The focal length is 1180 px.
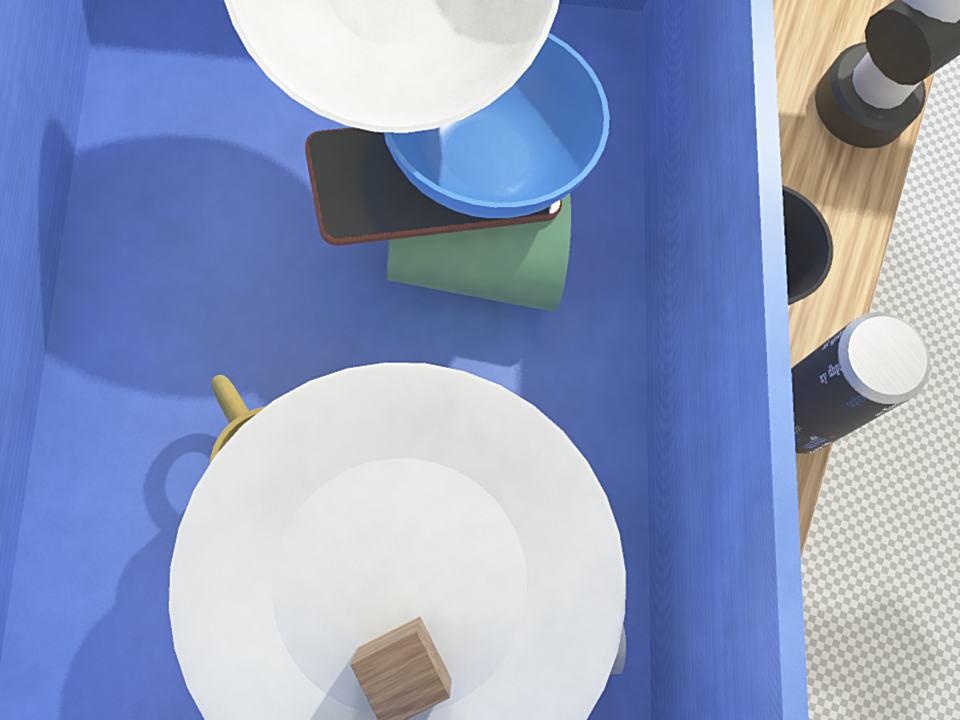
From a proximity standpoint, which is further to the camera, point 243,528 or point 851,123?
point 851,123

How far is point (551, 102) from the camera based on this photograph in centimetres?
69.0

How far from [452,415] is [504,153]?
16.6 centimetres

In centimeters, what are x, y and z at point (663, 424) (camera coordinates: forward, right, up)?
(72.0, 11.2, -3.9)

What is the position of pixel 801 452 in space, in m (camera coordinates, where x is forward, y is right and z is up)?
(0.760, 0.207, -0.059)

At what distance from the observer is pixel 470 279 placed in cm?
71.4

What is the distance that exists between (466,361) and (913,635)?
949 mm

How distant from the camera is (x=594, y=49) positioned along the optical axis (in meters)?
0.836

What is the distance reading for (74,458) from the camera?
0.710 m

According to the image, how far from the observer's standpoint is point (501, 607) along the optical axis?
624mm

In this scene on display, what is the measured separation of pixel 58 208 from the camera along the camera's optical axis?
2.411ft

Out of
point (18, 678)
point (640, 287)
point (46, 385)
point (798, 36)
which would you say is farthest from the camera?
point (798, 36)

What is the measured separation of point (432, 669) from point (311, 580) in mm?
83

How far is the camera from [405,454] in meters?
0.625

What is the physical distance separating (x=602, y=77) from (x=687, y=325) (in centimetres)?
23.5

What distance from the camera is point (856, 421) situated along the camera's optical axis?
0.683 m

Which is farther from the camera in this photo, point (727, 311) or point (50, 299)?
point (50, 299)
